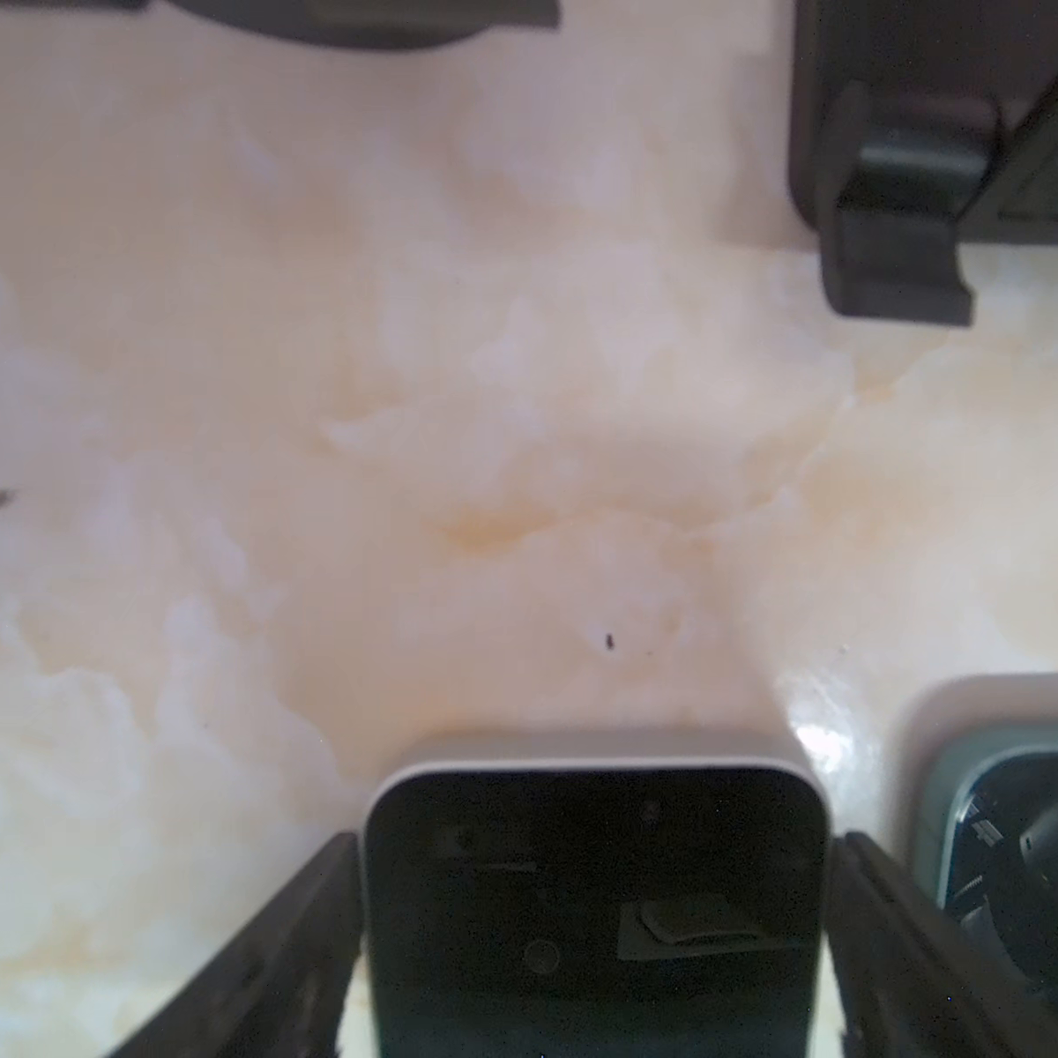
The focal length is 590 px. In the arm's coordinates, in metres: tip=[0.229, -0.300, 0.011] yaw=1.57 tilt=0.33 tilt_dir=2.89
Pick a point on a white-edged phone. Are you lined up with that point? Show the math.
White-edged phone: at (595, 915)
Spot straight below the gripper: (588, 871)
Gap right in the picture ≈ 0.001 m
Gap up in the picture ≈ -0.006 m
Picture right, in the arm's axes = (cos(yaw), sin(yaw)) = (cos(1.57), sin(1.57)) = (0.001, 1.000)
Picture up, in the arm's axes = (-sin(yaw), cos(yaw)) = (-1.000, 0.001)
Move = gap right · picture right + gap up · picture up = 0.001 · (0.001, 1.000) + (-0.006) · (-1.000, 0.001) = (0.006, 0.001) m
Target = tip + move = (0.229, -0.300) + (0.006, 0.001) = (0.235, -0.299) m
Distance to move = √(0.006² + 0.001²) = 0.006 m
Lined up (within 0.02 m)? 0.006 < 0.02, so yes
